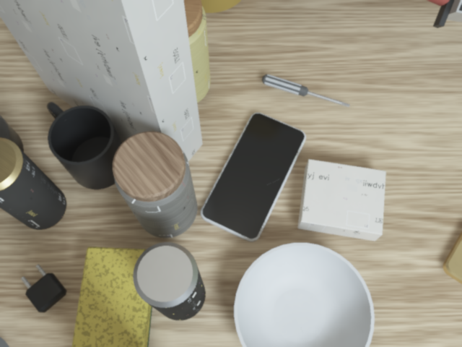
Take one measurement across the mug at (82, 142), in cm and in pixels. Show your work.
Physical size ≈ 8.7 cm
Opposite edges: (78, 183), (86, 105)
Apparent size = √((86 - 78)² + (183 - 105)²) = 78 px
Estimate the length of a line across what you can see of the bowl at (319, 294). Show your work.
Physical size ≈ 13.0 cm
Opposite edges: (236, 294), (369, 294)
Apparent size = 369 - 236 = 133 px
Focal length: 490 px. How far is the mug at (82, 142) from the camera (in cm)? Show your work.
Depth = focal length × physical size / apparent size = 490 × 8.7 / 78 = 54.7 cm
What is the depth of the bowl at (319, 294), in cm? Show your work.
Depth = focal length × physical size / apparent size = 490 × 13.0 / 133 = 47.9 cm
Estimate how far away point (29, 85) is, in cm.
61.5
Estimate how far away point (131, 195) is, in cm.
42.0
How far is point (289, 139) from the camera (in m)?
0.579
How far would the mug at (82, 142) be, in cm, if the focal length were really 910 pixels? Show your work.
Depth = focal length × physical size / apparent size = 910 × 8.7 / 78 = 101.5 cm
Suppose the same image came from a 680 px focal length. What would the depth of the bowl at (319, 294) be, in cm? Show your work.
Depth = focal length × physical size / apparent size = 680 × 13.0 / 133 = 66.5 cm
